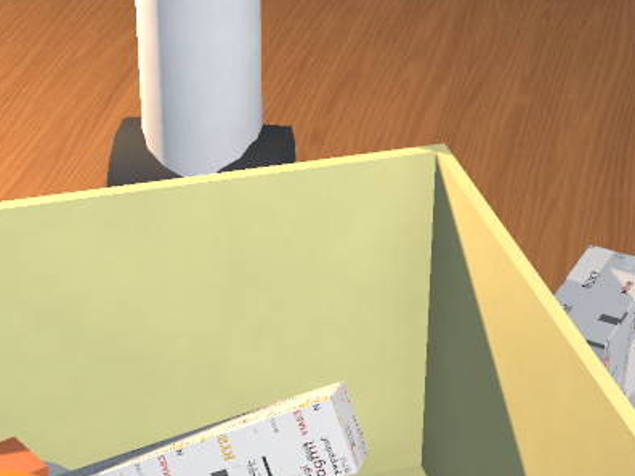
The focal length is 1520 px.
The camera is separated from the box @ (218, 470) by 70cm.
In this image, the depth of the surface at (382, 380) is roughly 88cm.
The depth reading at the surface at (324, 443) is 69cm.
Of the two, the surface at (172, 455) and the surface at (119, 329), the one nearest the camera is the surface at (172, 455).
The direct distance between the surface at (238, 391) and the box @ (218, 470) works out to 16cm.
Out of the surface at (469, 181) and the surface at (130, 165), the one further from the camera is the surface at (130, 165).
